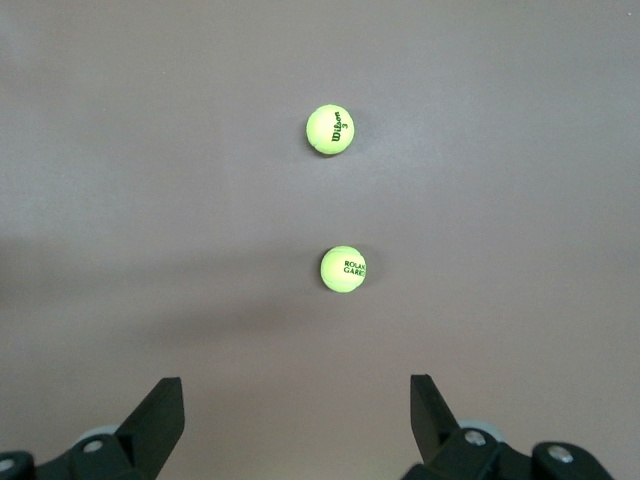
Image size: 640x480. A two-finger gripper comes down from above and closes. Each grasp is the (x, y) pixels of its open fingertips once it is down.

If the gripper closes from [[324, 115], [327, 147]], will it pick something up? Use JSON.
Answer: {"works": false, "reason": "too_narrow"}

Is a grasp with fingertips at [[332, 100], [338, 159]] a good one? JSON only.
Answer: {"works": true}

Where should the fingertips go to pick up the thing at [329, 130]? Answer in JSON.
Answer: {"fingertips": [[300, 123], [359, 138]]}

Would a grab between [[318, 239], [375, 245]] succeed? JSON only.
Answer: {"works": false, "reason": "slips"}

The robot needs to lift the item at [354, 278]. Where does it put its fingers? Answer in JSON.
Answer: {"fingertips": [[315, 277], [370, 259]]}

